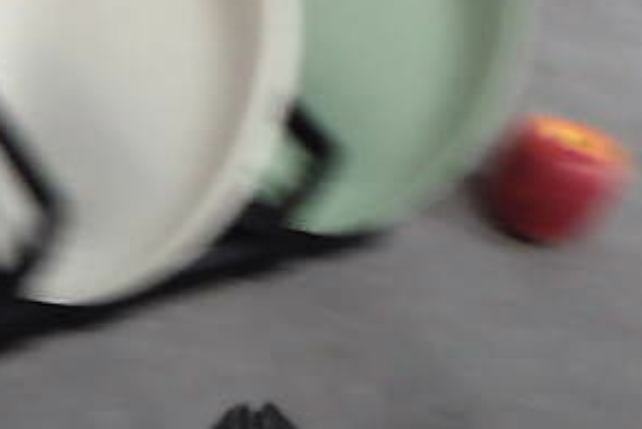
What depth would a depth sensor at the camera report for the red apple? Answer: 55.6 centimetres.
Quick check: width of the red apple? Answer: 7.0 centimetres.
